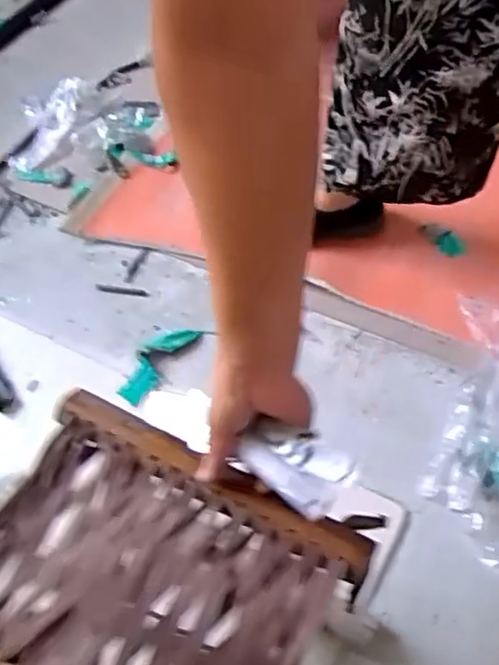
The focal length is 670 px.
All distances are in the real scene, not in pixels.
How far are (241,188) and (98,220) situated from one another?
91.8 cm

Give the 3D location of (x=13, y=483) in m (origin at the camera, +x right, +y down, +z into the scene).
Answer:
(-0.305, 0.203, 0.935)

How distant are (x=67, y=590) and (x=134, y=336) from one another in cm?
54.4

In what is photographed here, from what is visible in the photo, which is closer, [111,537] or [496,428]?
[111,537]

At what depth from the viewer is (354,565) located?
0.510m

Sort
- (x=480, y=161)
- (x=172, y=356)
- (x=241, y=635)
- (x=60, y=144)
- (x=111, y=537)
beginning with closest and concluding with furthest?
(x=241, y=635) < (x=111, y=537) < (x=480, y=161) < (x=172, y=356) < (x=60, y=144)

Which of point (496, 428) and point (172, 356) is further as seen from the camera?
point (172, 356)

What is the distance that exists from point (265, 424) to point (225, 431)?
3.2cm

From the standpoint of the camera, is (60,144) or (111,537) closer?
(111,537)

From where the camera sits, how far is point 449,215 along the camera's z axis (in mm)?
1039

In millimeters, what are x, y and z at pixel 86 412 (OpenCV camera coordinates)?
(-143, 74, 634)

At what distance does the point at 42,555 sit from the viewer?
1.870 feet

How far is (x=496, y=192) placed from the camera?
100.9 centimetres

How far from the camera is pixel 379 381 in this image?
0.926 meters

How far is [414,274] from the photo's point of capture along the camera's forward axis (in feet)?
3.346

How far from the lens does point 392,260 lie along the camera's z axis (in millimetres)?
1036

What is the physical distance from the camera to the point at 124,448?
0.615 metres

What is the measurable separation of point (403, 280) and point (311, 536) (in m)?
0.579

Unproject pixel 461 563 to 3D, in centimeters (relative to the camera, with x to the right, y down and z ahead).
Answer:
(24.9, 27.1, 74.4)

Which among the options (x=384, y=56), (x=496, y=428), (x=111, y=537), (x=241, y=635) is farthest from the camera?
(x=496, y=428)

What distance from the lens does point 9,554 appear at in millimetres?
576

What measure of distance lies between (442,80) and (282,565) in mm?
515

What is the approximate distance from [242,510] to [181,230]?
29.47 inches
